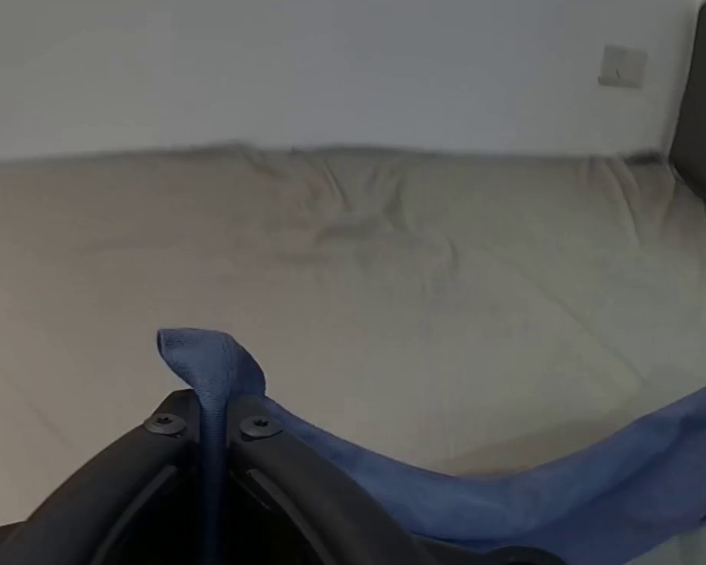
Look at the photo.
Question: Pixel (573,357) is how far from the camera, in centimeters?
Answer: Pixel (573,357) sits about 55.7 cm away.

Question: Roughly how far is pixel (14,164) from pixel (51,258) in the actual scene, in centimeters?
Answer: About 47.4 cm.

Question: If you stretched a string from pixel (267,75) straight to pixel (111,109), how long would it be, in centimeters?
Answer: About 36.7 cm.

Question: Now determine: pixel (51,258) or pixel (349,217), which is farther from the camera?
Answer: It would be pixel (349,217).

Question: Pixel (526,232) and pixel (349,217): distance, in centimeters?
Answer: About 32.6 cm apart.

